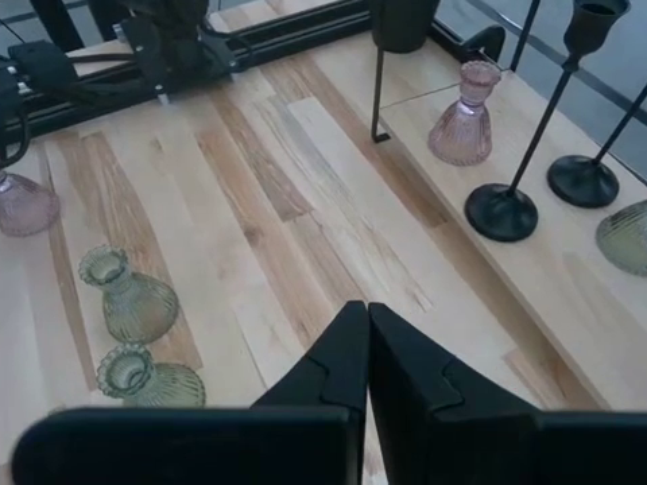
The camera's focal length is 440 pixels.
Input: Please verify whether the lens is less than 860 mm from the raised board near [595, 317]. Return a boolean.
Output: true
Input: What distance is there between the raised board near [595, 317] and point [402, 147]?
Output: 259 mm
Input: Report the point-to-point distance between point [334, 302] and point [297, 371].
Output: 367 mm
